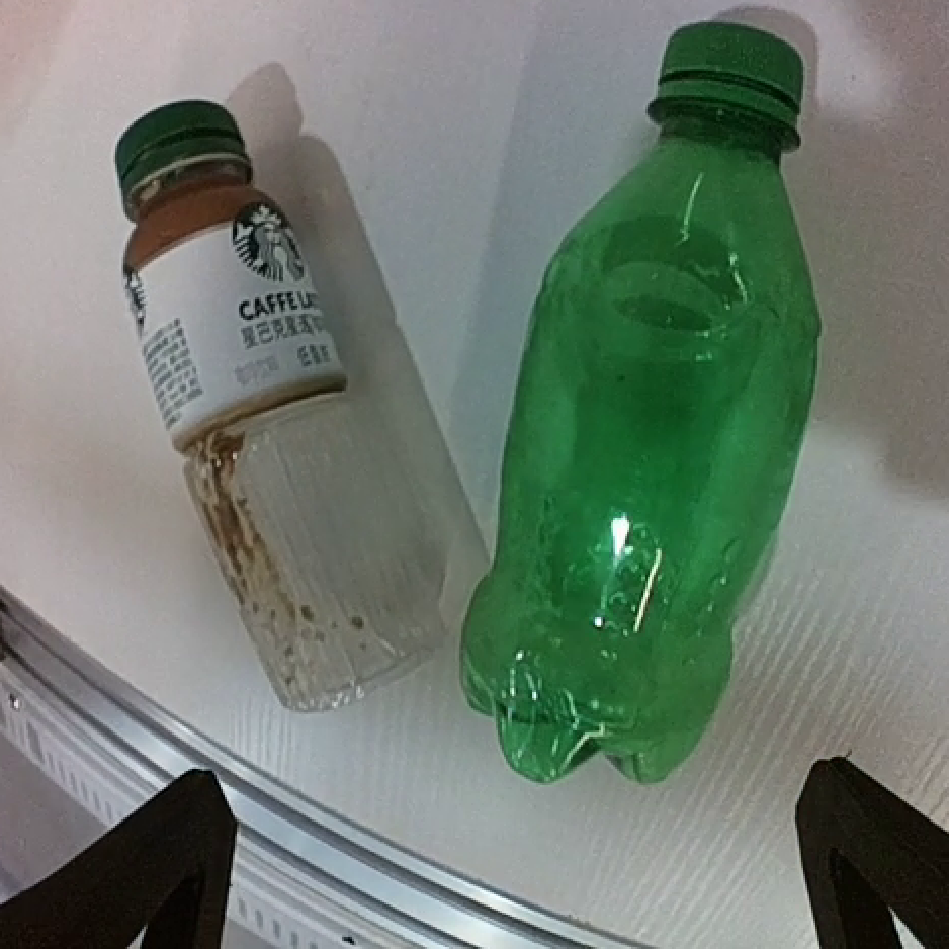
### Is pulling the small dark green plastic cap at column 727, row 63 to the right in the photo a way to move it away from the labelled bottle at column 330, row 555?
yes

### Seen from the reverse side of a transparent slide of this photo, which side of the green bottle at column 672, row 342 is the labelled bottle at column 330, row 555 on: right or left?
right

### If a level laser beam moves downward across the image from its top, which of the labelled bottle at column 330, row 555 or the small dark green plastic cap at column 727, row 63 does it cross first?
the small dark green plastic cap

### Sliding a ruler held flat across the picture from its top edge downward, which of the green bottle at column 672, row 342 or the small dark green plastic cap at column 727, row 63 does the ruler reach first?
the small dark green plastic cap

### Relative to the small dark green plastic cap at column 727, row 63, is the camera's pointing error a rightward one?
no

